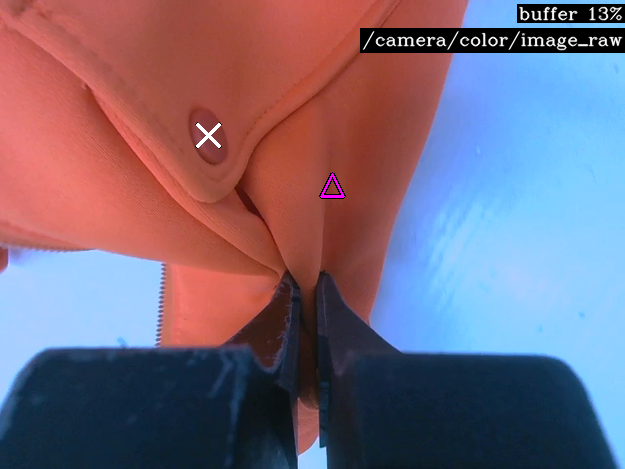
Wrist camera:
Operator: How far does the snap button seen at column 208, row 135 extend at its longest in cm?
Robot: It's about 1.9cm long.
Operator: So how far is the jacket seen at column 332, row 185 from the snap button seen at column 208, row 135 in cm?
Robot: Just about 4.7cm.
